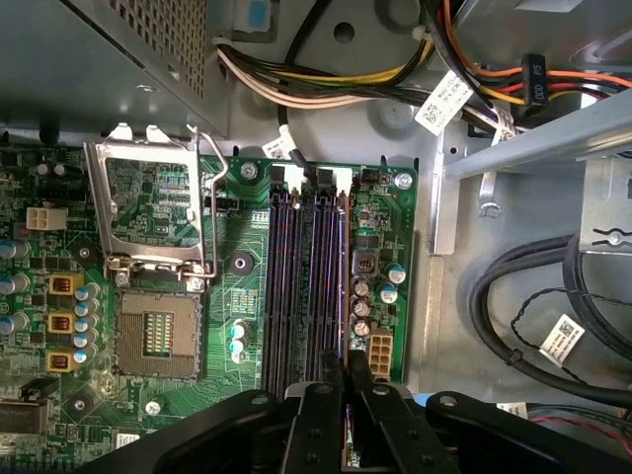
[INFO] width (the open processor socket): 4.0 cm
